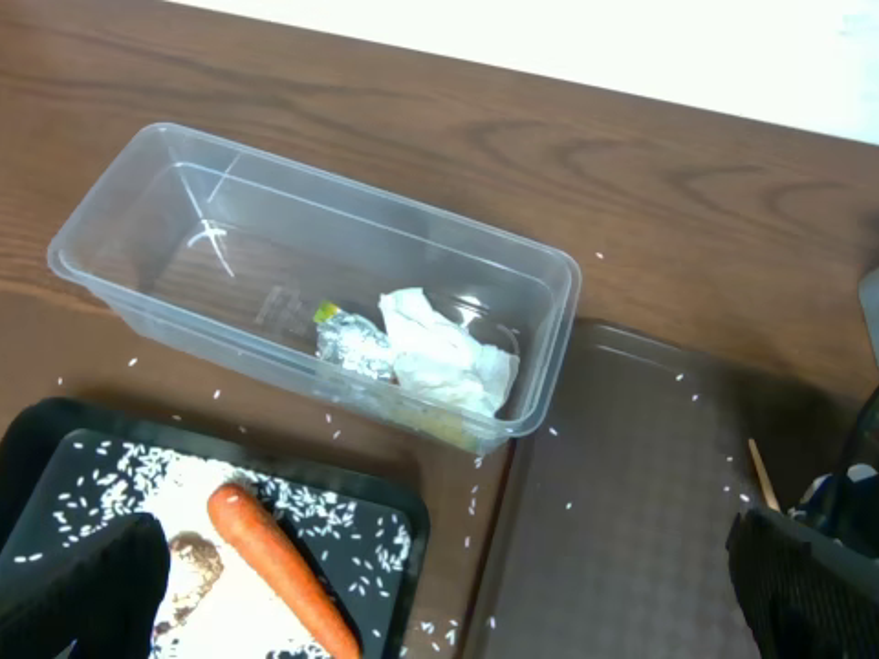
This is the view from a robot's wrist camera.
1. Is the fingertip distance to the black tray at (4, 529) shorter than 98 centimeters?
yes
